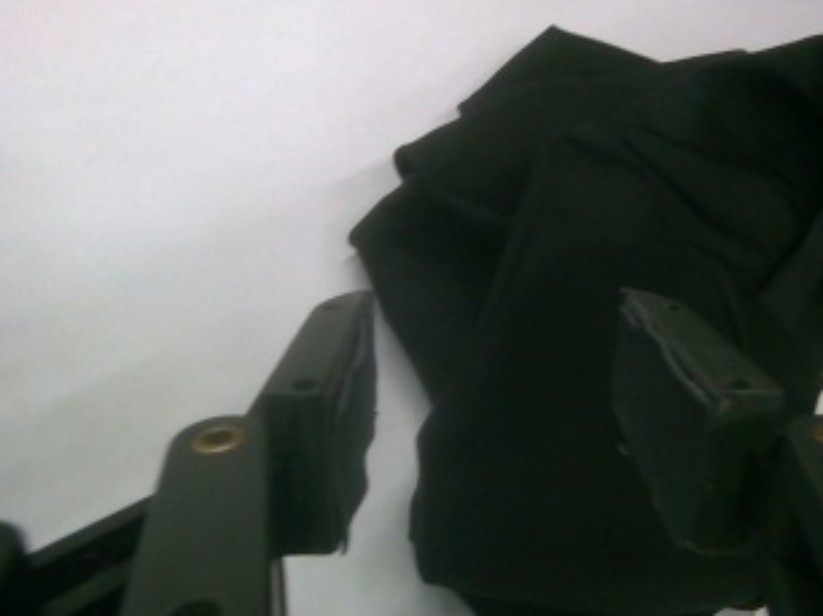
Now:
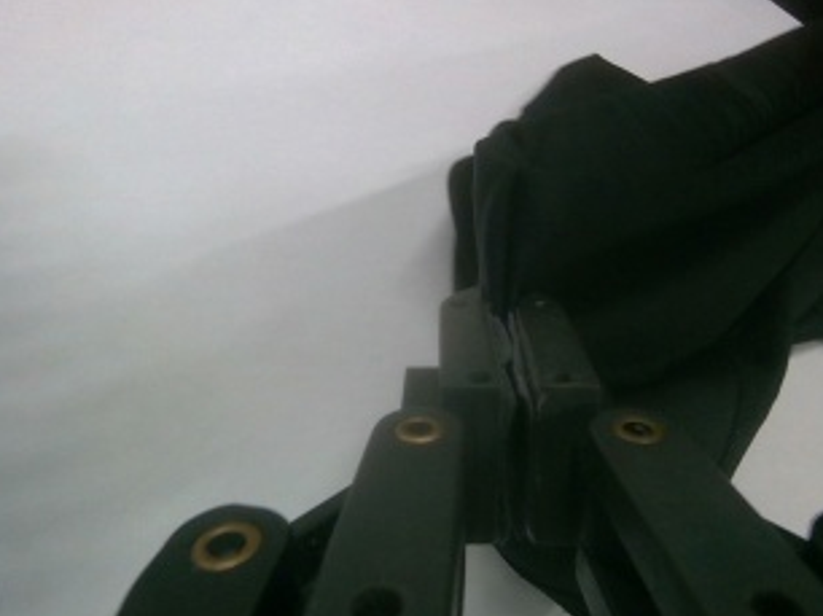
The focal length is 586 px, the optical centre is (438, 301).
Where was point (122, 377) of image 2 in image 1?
[67, 392]
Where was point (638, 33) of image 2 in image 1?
[639, 3]
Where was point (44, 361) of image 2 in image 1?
out of view
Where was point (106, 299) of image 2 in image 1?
[54, 310]
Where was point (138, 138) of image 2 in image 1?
[97, 140]
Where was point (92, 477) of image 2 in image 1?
[29, 500]
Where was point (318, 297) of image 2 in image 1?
[282, 298]
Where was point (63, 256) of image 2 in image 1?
[12, 267]
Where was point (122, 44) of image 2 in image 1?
[85, 45]
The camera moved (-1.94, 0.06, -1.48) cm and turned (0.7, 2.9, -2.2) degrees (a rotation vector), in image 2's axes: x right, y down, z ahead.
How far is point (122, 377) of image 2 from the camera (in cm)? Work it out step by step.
In image 1: (67, 392)
Lens distortion: small
Corrected for the turn = (67, 392) rotated by (-0.7, -2.9, 2.2) degrees = (20, 387)
Parallax in x = 20 - 122 = -102 px
Pixels from centre = 20 - 438 = -418 px
Depth = (focal length × move right - pixels from centre × move ahead) / parallax = (586 × (-1.94) - (-418) × (-1.48)) / (-102) = (-1136.84 - 618.64) / (-102) = -1755.48 / (-102) = 17.2 cm
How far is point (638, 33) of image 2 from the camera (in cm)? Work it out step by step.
In image 1: (639, 3)
Lens distortion: small
Corrected for the turn = (639, 3) rotated by (-0.7, -2.9, 2.2) degrees = (616, 24)
Parallax in x = 616 - 638 = -22 px
Pixels from centre = 616 - 438 = 178 px
Depth = (focal length × move right - pixels from centre × move ahead) / parallax = (586 × (-1.94) - 178 × (-1.48)) / (-22) = (-1136.84 - (-263.44)) / (-22) = -873.4 / (-22) = 39.7 cm
